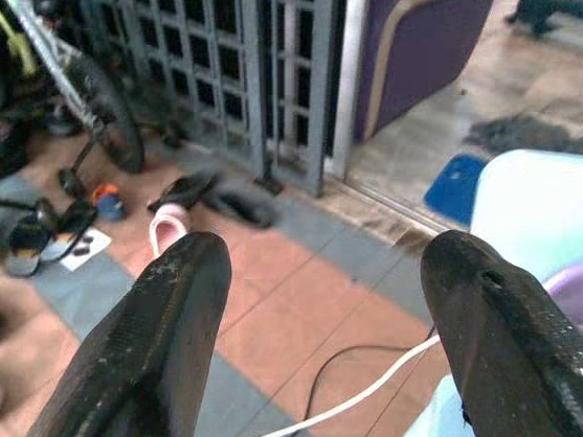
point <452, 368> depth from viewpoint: 8.8 centimeters
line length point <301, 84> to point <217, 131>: 37.9 centimeters
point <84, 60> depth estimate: 115.4 centimeters
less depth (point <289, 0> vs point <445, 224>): Point <289, 0>
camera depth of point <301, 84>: 110.9 centimeters
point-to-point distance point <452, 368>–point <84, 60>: 130.0 centimeters
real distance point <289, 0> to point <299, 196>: 51.8 centimeters
